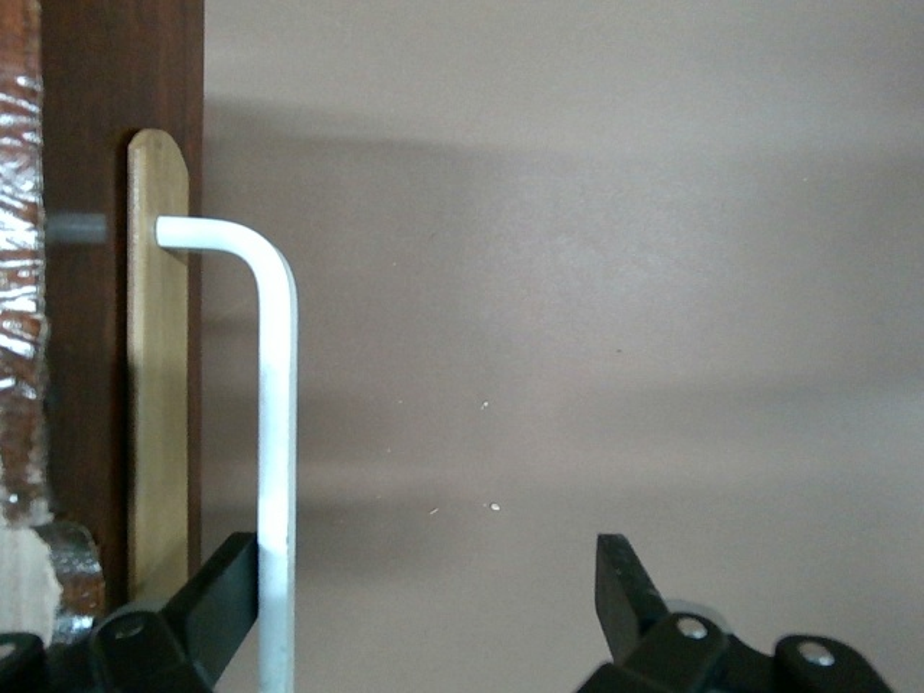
Input: What left/right and up/down correction puts the white handle seen at (178, 231) dead ahead of the jaws?
[A] left 62 millimetres, down 94 millimetres
[B] left 62 millimetres, up 94 millimetres
[C] right 62 millimetres, down 94 millimetres
[D] right 62 millimetres, up 94 millimetres
Output: [B]
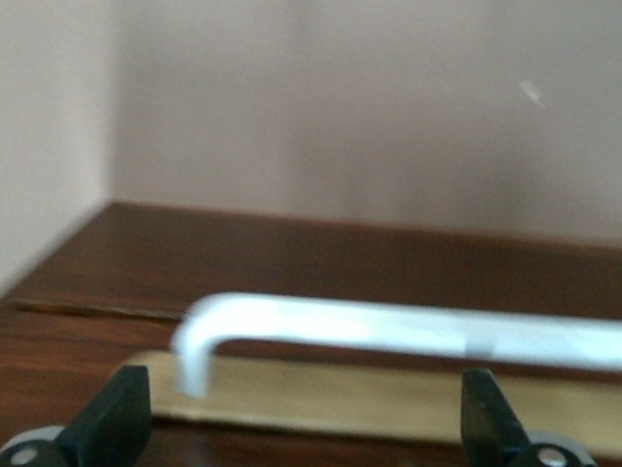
Input: What left/right and up/down correction puts the white handle seen at (618, 347) dead ahead of the jaws?
[A] left 97 millimetres, up 15 millimetres
[B] right 97 millimetres, up 15 millimetres
Output: [B]
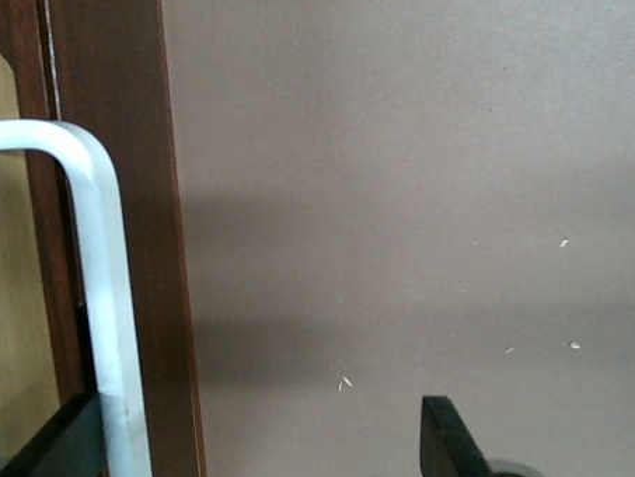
Input: What left/right and up/down correction puts the white handle seen at (73, 146) dead ahead of the jaws?
[A] left 44 millimetres, down 83 millimetres
[B] left 44 millimetres, up 83 millimetres
[C] right 44 millimetres, down 83 millimetres
[D] right 44 millimetres, up 83 millimetres
Output: [B]
